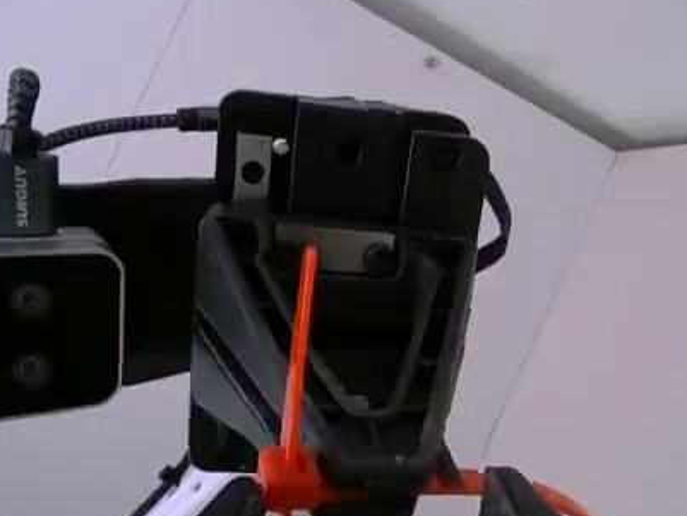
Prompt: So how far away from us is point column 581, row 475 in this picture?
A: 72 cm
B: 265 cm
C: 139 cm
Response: A

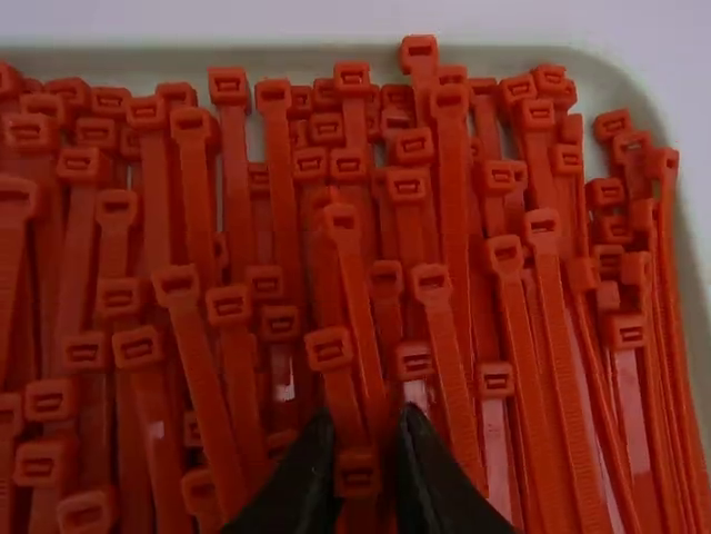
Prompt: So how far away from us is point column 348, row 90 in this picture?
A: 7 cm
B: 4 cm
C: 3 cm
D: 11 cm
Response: D

